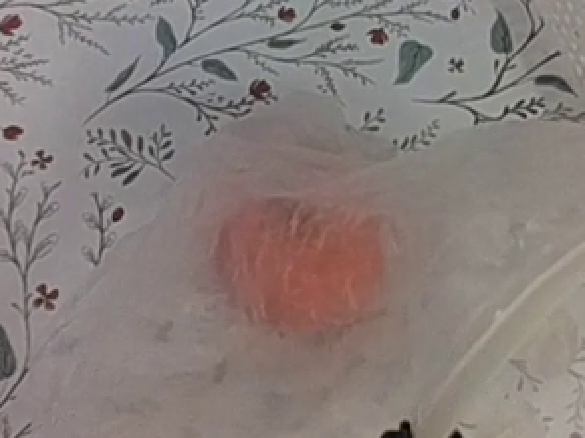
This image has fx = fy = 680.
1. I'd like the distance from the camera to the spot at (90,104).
36.8 cm
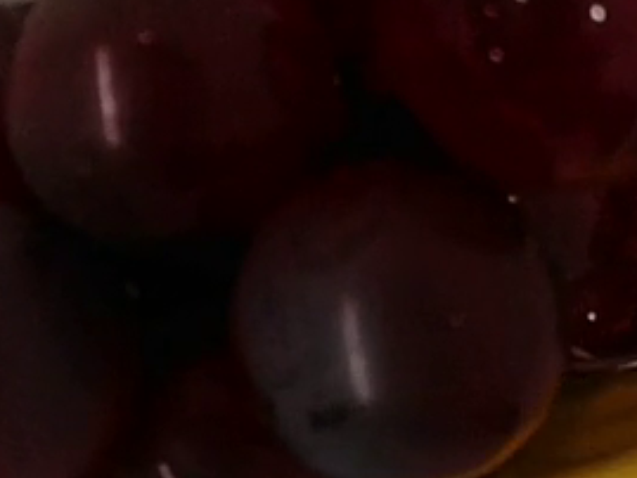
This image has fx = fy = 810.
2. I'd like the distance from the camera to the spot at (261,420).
5.1 cm
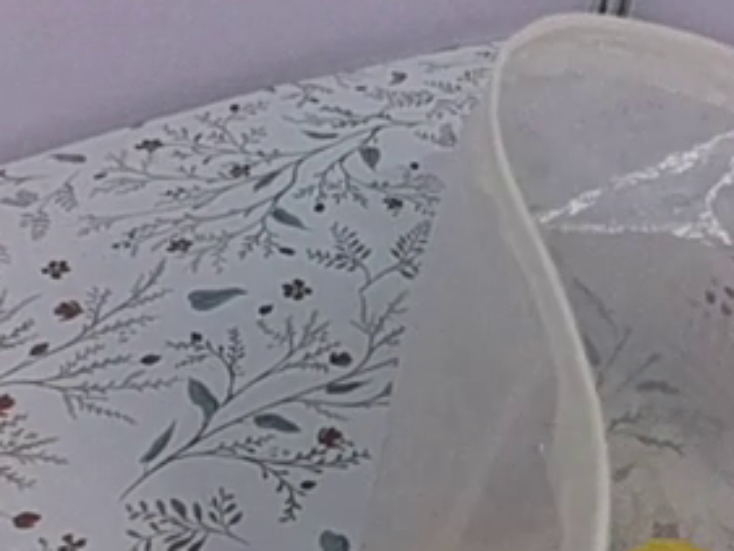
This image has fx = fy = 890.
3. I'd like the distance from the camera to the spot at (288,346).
45.5 cm
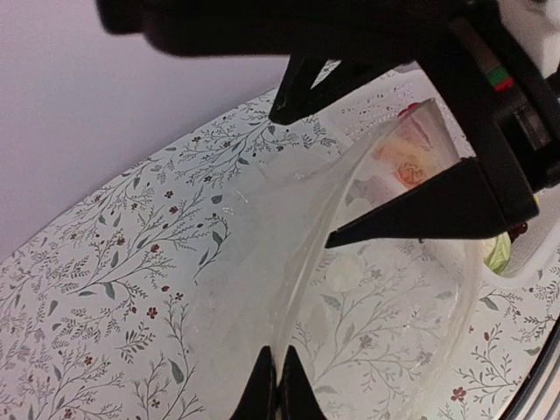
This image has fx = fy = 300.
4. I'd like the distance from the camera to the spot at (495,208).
5.9 cm
